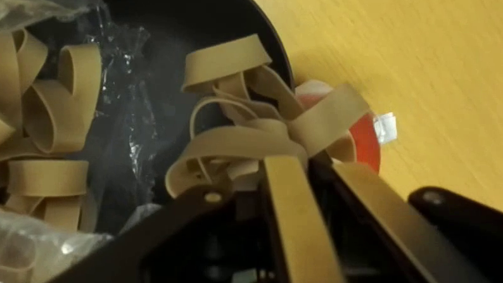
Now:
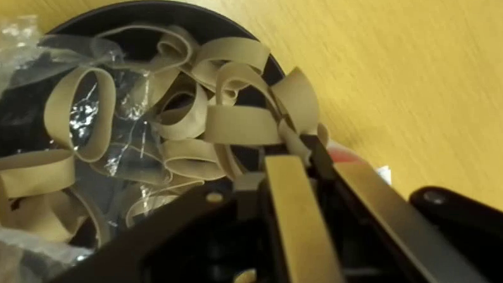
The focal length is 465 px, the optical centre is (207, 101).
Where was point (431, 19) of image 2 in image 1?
out of view
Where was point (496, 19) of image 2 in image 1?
out of view
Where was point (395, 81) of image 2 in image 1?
[399, 25]
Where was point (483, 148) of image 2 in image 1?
[498, 93]
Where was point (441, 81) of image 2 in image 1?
[450, 22]
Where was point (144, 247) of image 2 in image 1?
on the gripper
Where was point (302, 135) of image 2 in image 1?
moved
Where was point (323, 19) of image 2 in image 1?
out of view
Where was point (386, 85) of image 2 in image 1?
[389, 29]
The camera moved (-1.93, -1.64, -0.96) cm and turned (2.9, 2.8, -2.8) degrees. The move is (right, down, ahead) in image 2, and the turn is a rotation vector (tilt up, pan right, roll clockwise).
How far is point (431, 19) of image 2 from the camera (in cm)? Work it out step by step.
Match in image 1: out of view, so can't triangulate
Estimated depth: about 34.6 cm
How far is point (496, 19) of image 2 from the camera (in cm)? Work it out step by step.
Match in image 1: out of view, so can't triangulate
Estimated depth: about 36.6 cm
